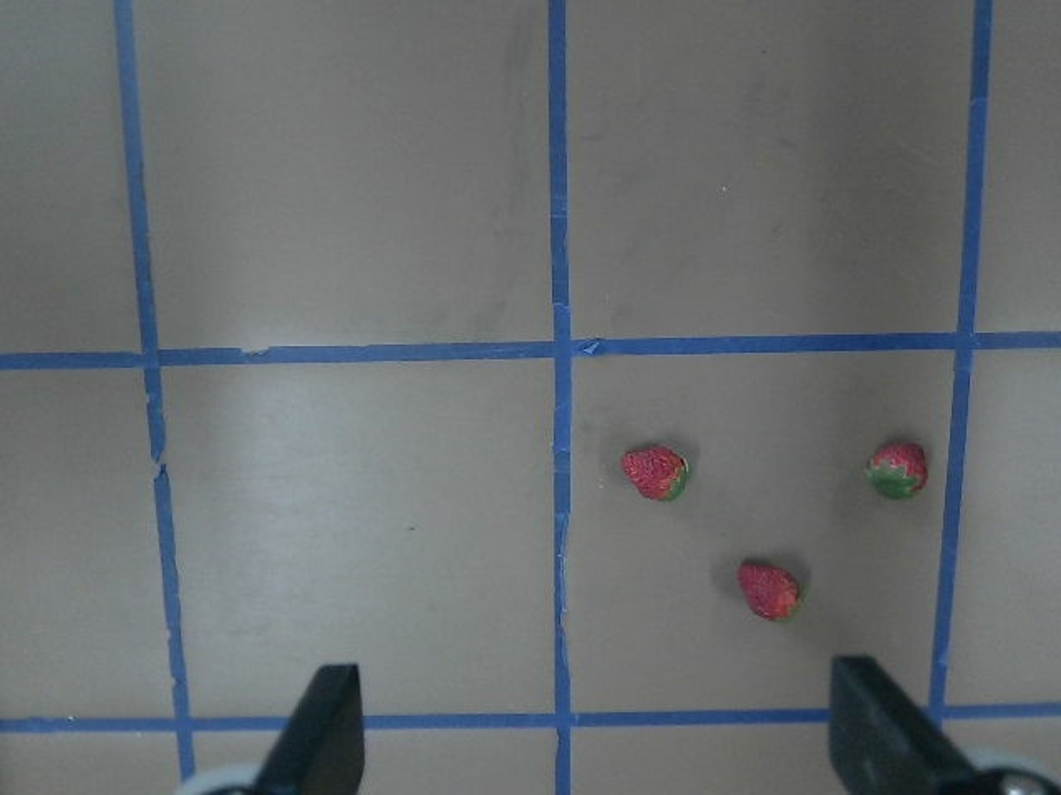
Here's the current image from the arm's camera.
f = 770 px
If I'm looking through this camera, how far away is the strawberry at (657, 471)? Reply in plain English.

The strawberry at (657, 471) has a depth from the camera of 437 millimeters.

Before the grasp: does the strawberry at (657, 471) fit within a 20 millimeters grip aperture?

no

